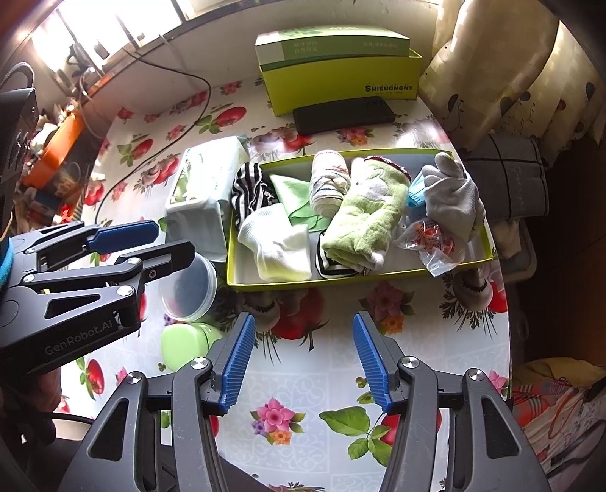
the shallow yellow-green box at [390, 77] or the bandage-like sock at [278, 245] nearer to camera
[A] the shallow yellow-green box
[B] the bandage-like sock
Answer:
B
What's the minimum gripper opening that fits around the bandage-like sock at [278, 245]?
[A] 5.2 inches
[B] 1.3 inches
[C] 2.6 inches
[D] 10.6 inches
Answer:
C
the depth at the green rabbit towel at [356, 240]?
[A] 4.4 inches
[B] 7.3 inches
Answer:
B
